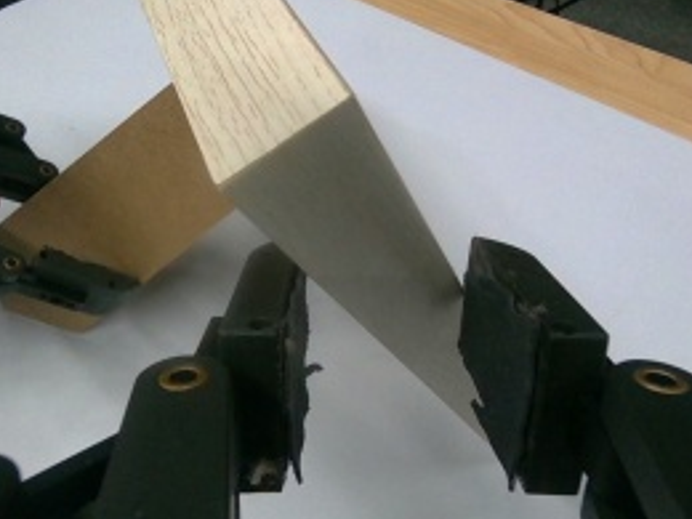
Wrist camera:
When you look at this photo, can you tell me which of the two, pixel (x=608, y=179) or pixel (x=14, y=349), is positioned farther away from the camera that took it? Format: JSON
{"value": "pixel (x=608, y=179)"}
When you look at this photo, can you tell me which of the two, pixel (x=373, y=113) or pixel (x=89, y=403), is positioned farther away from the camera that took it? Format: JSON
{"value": "pixel (x=373, y=113)"}
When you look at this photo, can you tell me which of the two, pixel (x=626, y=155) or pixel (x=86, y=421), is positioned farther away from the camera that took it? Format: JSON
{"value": "pixel (x=626, y=155)"}
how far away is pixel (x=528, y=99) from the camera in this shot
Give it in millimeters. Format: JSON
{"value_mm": 361}
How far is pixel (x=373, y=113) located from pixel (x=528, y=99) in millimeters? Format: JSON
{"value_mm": 96}
